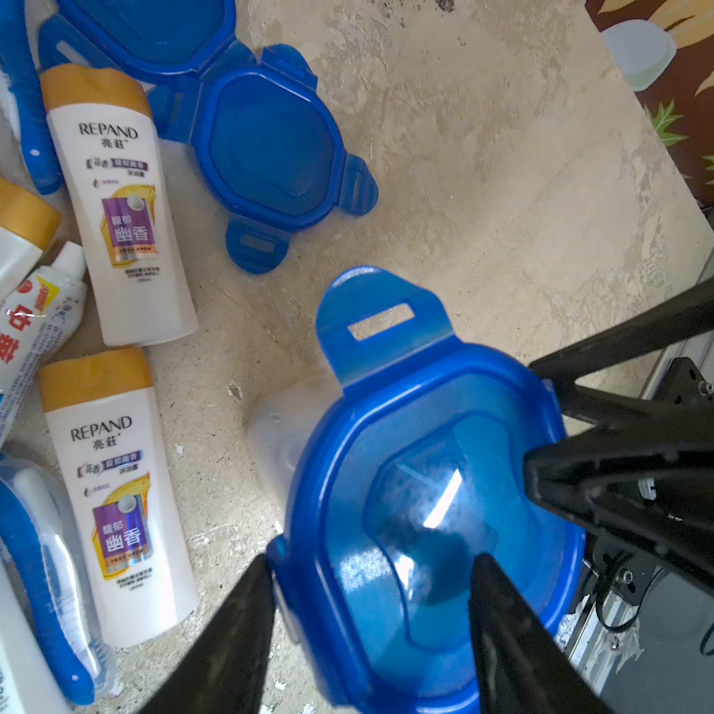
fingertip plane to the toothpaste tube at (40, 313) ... 102 millimeters
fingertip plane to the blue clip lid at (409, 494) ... 10 millimeters
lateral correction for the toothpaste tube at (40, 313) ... left
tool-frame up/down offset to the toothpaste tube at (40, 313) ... up 23 millimeters
